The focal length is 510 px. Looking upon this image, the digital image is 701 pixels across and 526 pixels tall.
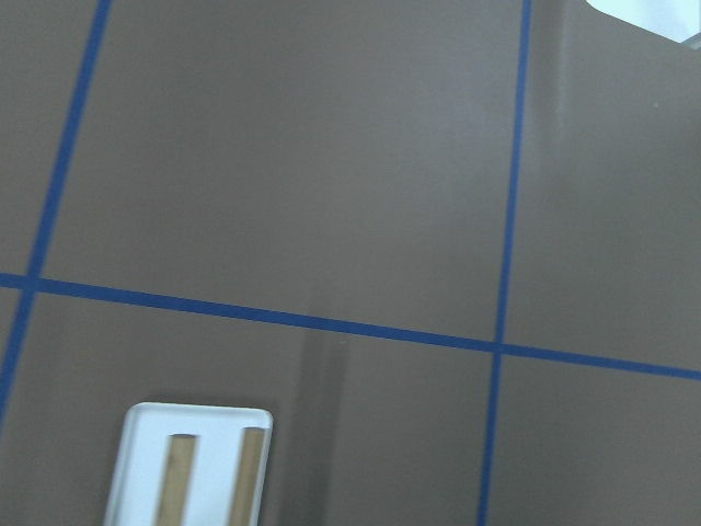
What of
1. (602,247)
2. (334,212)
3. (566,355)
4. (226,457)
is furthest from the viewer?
(602,247)

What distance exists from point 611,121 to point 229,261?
0.456 metres

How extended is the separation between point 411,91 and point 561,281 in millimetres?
246

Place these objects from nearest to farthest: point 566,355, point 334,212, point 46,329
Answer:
point 46,329
point 334,212
point 566,355

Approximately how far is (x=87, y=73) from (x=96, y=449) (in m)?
0.286

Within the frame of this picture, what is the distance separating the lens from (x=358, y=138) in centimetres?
47.0

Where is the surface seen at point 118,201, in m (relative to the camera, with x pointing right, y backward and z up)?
(-0.180, -0.394, 0.050)

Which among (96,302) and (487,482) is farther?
(487,482)

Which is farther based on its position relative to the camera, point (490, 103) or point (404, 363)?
point (490, 103)

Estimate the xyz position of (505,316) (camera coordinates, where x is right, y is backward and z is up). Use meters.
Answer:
(0.151, -0.498, -0.049)

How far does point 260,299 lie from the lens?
421 millimetres

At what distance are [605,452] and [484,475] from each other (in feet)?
0.472

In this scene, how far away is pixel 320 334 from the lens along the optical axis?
0.434 metres

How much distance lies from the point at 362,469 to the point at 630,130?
0.478 metres

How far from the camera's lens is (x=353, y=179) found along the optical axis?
1.516ft

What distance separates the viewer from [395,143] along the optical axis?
0.482 m

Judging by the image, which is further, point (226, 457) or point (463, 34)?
point (463, 34)

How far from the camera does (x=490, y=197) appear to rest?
509 millimetres

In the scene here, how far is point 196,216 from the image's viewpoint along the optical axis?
1.352 ft

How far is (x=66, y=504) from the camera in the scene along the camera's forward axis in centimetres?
35.8

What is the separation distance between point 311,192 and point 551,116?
287mm

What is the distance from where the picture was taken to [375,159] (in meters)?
0.472

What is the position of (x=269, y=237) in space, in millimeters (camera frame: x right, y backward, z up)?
(-68, -430, 24)
